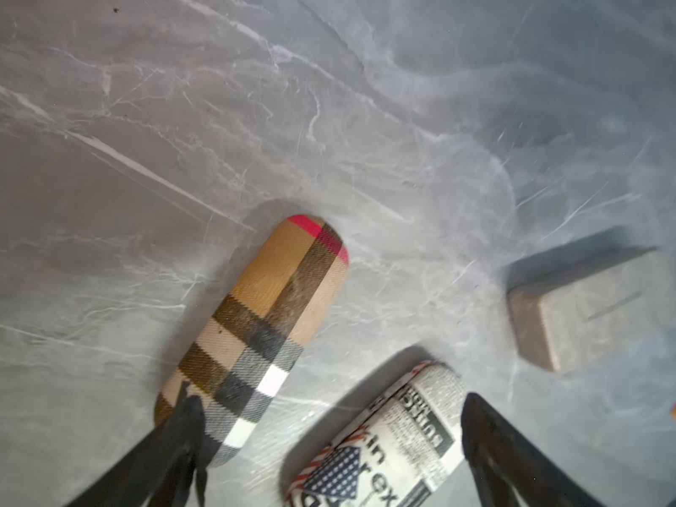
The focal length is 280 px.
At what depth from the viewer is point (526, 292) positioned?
0.25 meters

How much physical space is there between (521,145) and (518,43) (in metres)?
0.10

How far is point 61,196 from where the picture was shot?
0.600ft

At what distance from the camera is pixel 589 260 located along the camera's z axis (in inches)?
11.28

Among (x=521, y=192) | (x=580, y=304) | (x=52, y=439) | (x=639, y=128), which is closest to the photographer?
(x=52, y=439)

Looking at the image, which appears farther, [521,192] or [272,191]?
[521,192]

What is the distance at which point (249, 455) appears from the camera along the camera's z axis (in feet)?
0.67

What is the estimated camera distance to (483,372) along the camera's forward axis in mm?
255

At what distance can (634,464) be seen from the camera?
0.968ft

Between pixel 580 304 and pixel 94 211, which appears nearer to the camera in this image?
pixel 94 211

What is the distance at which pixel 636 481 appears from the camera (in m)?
0.29

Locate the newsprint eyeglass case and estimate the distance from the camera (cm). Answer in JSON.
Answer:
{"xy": [400, 429], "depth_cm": 19.8}

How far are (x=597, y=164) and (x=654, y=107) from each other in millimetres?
120

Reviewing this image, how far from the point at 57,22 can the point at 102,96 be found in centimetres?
5.3

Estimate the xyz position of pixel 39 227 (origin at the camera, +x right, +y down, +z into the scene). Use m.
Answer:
(-0.190, -0.015, 0.179)

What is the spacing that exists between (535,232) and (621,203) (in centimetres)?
12.3

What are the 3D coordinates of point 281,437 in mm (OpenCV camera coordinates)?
(-41, 125, 209)

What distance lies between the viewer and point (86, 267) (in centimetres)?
18.5
